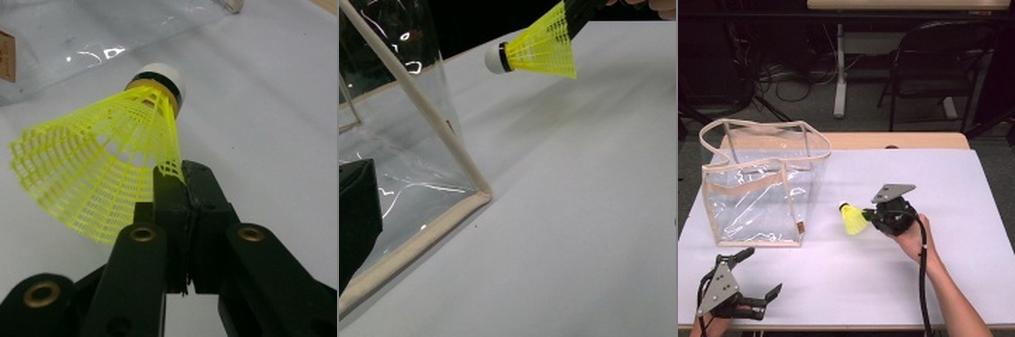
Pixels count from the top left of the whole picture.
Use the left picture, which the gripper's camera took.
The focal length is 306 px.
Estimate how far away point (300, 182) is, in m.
0.190
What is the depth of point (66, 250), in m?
0.161
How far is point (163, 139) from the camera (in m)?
0.107
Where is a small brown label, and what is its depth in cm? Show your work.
Position in the image: (0, 53)
Edge pixels: (1, 30), (1, 78)
Size in pixels = 78 - 30 = 48 px
True size ≈ 3.0 cm
Depth = focal length * true size / size in pixels = 306 * 3.0 / 48 = 19.1 cm
